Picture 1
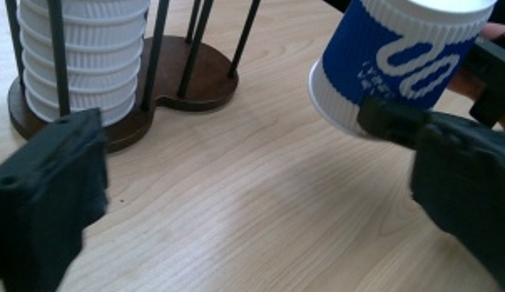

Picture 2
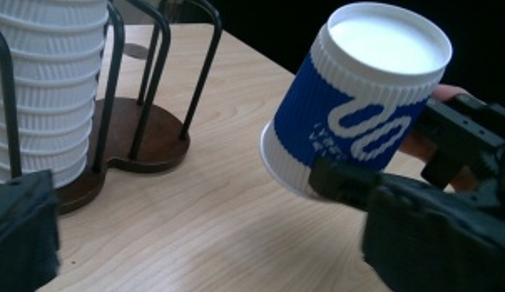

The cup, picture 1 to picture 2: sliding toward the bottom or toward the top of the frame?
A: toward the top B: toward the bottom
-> B
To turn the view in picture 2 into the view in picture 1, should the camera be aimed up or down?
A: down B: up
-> A
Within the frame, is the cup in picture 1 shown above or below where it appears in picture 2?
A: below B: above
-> B
